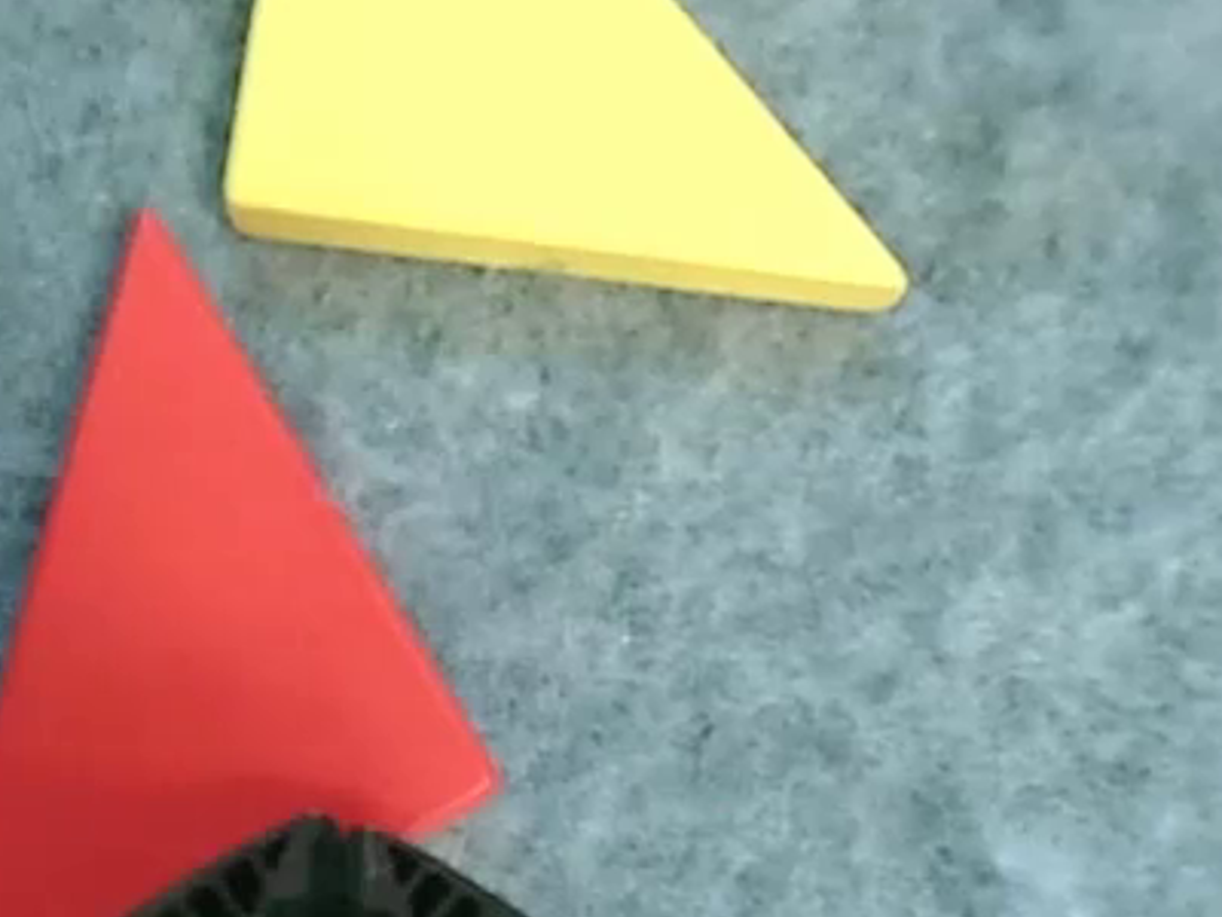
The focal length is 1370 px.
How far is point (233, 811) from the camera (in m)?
0.129
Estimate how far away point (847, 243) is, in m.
0.136
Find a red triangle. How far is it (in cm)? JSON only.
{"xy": [215, 677], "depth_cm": 13.1}
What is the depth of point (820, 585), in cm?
14.0
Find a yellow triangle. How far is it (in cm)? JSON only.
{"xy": [481, 87], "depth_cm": 14.0}
